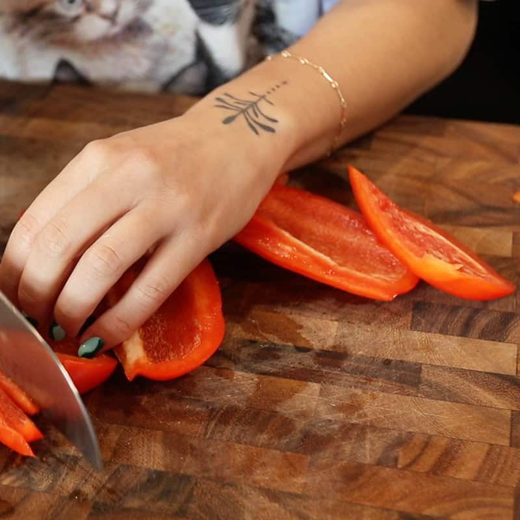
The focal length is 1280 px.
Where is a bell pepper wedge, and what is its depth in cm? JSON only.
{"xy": [325, 245], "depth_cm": 70.2}
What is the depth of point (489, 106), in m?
0.855
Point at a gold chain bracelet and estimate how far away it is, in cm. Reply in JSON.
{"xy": [332, 85], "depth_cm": 72.9}
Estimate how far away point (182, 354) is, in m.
0.643
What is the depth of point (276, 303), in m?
0.673
